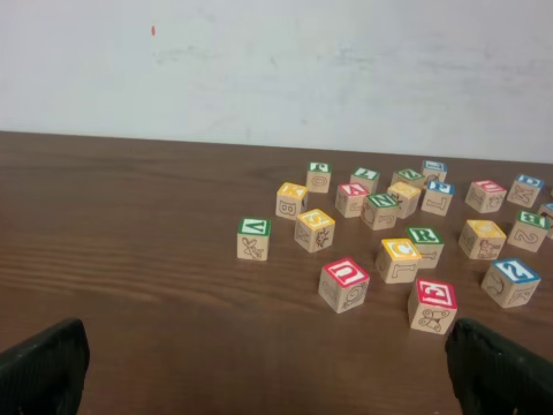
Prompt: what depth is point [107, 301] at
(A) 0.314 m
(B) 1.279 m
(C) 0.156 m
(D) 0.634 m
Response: A

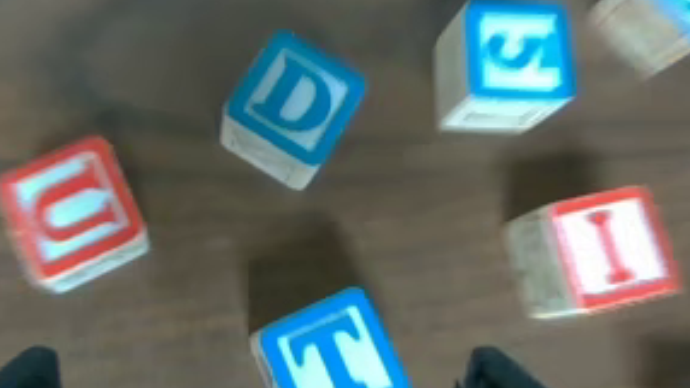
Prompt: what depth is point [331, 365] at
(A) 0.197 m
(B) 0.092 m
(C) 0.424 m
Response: A

